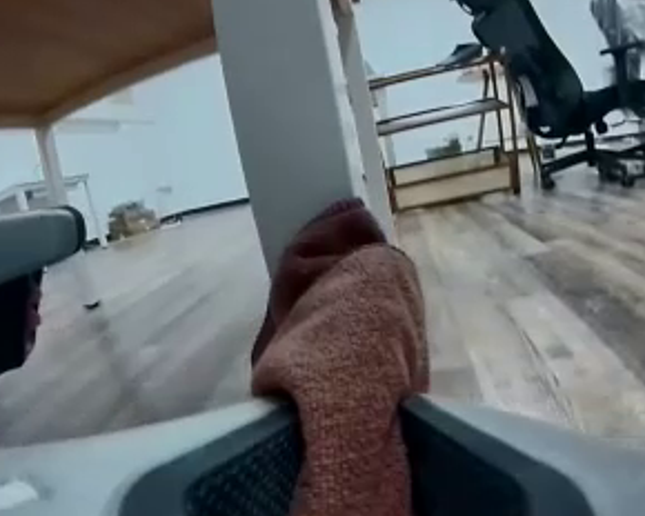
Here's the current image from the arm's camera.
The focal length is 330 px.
Let me check the distance from the spot at pixel column 156, row 176 to the spot at pixel column 167, row 12.
A: 18201 mm B: 36786 mm C: 4456 mm D: 9005 mm
Answer: C
Let me check the distance from the spot at pixel column 354, row 294 to the spot at pixel column 630, row 319.
A: 534 mm B: 1141 mm
Answer: A
Let me check the distance from the spot at pixel column 125, row 103 to the spot at pixel column 105, row 296.
A: 3807 mm B: 1795 mm
Answer: A
